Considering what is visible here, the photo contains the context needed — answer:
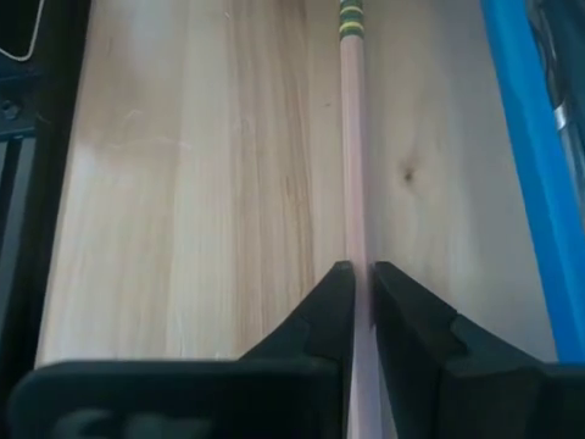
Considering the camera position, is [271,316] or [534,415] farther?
[271,316]

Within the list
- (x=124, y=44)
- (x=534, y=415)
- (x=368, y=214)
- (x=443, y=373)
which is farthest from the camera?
(x=124, y=44)

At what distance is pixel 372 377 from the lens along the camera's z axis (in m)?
0.094

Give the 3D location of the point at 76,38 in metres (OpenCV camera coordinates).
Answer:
(-0.074, -0.062, 0.142)

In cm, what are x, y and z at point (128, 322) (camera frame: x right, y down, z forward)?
(-4.3, 2.8, 11.0)

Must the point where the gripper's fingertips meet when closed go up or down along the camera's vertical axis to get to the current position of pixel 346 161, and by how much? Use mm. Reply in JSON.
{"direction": "up", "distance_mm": 34}

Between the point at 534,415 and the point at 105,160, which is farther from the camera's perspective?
the point at 105,160

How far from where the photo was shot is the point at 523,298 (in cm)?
9.2

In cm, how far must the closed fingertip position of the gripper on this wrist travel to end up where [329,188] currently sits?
2.9

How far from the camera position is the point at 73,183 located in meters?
0.127

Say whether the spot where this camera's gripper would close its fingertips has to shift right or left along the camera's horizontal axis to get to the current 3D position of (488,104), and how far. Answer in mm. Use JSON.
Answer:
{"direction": "right", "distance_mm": 34}

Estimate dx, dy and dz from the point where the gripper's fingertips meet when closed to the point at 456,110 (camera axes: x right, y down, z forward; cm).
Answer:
(2.5, -5.0, 0.1)

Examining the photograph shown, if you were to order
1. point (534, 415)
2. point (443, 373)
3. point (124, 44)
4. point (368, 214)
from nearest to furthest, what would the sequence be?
point (534, 415), point (443, 373), point (368, 214), point (124, 44)

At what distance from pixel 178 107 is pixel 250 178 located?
1.39 inches

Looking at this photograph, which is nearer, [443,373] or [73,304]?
[443,373]

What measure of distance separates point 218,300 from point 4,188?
0.080m

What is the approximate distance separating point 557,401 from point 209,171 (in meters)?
0.101

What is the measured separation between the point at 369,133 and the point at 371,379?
66 mm

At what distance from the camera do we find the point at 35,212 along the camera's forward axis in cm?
12.7

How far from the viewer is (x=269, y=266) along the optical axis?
0.343ft

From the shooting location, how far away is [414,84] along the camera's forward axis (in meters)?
0.113

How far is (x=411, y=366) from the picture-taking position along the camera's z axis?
0.075m

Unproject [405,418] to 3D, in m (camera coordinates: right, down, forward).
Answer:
(0.024, 0.042, 0.081)

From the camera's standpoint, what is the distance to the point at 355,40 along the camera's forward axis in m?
0.116

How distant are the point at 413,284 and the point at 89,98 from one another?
0.118 m

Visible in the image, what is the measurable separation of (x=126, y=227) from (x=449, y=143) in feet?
0.309

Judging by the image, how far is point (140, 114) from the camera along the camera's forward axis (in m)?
0.128
